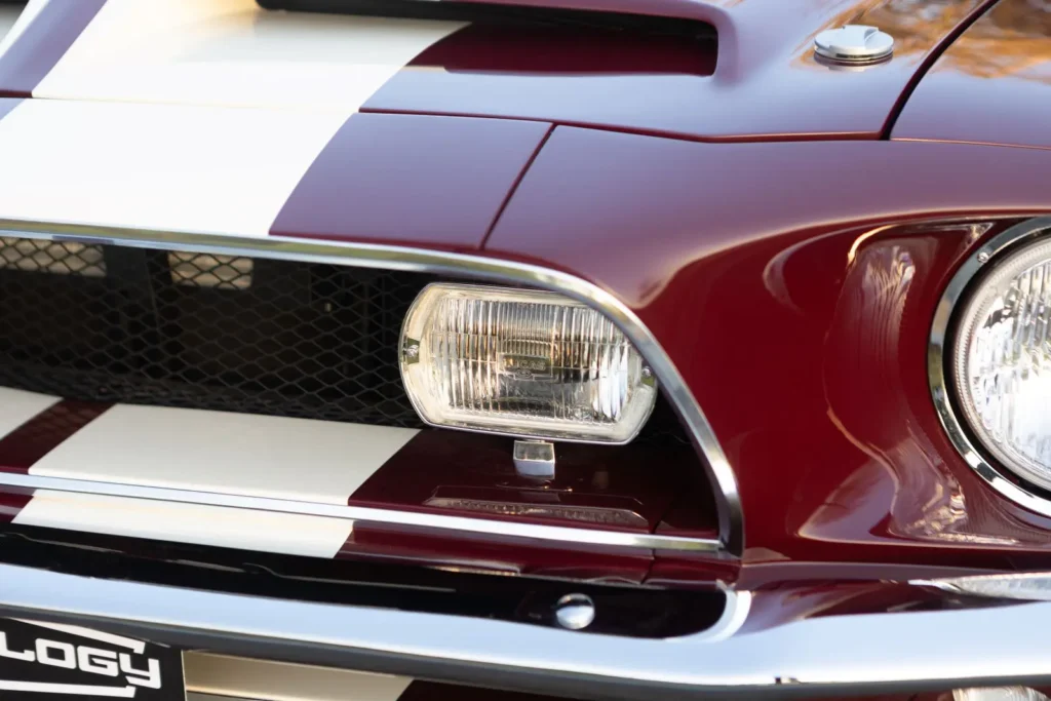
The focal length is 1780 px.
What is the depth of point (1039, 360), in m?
1.26
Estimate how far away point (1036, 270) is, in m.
1.25
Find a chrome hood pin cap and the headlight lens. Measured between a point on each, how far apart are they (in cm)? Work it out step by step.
Chrome hood pin cap: pixel (854, 44), depth ≈ 137.3 cm
Headlight lens: pixel (522, 365), depth ≈ 133.3 cm
Offset in the image plane ≈ 35.5 cm
Depth offset = 137.3 − 133.3 = 4.0 cm
Total distance = √(offset in the image plane² + depth offset²) = √(35.5² + 4.0²) = 35.7 cm
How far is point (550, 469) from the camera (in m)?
1.38
